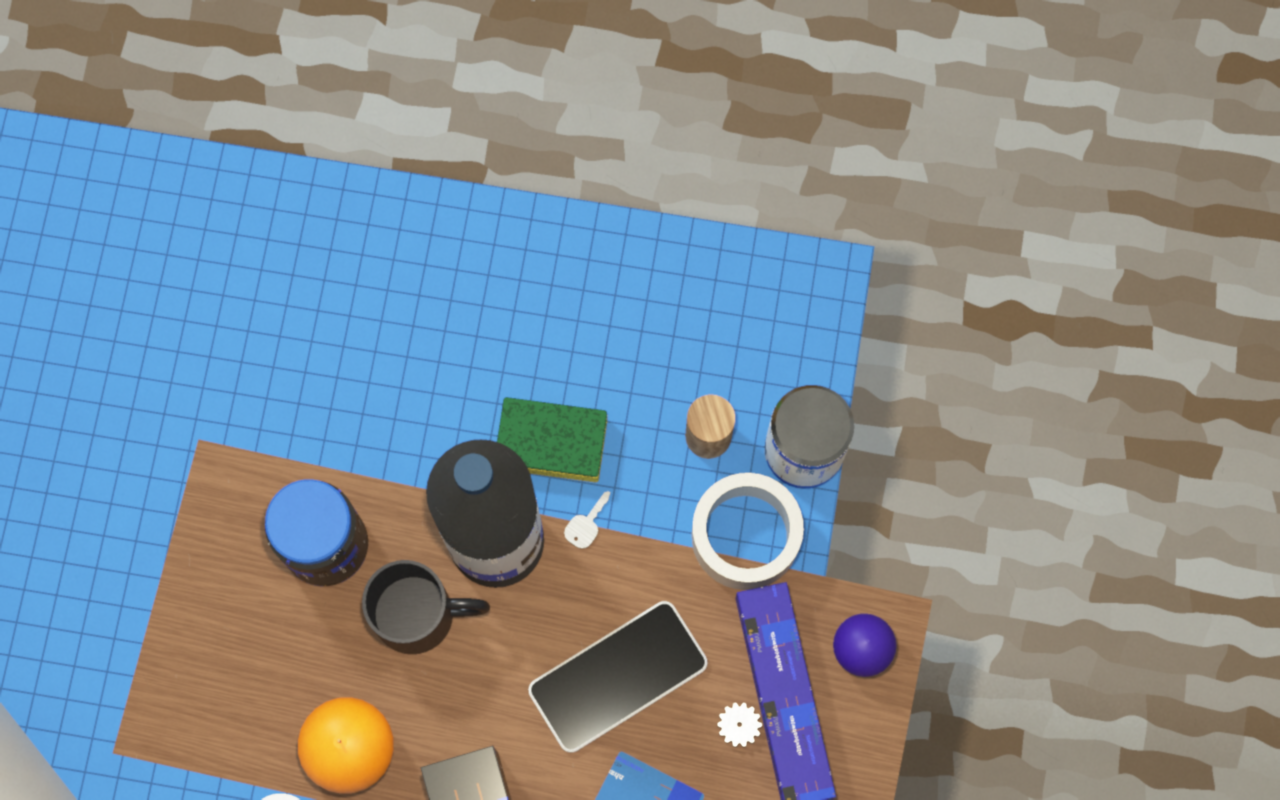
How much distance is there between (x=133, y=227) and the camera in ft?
7.055

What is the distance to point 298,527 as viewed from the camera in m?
1.958

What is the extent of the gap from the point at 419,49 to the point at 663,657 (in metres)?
1.391

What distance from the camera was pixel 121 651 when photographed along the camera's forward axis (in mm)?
2056

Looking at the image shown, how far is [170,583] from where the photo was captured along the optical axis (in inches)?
81.51

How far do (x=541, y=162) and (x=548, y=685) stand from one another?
1.253 meters

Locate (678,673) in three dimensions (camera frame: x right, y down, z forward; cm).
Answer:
(3.5, 24.8, 204.4)

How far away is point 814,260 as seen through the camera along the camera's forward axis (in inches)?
84.40

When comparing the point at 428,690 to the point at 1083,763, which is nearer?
the point at 428,690

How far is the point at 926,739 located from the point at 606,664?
40.22 inches

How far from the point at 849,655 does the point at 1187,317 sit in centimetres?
127.2

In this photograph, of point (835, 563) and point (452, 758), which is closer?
point (452, 758)

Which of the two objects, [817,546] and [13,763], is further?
[817,546]

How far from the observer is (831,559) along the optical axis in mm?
3016

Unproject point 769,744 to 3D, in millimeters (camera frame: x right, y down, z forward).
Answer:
(116, 308, 2020)

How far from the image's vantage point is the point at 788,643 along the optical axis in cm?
202.0

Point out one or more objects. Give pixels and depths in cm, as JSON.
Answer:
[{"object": "mug", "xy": [413, 607], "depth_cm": 206.1}, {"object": "key", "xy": [585, 525], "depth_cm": 208.0}]

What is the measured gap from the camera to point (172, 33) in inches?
125.57
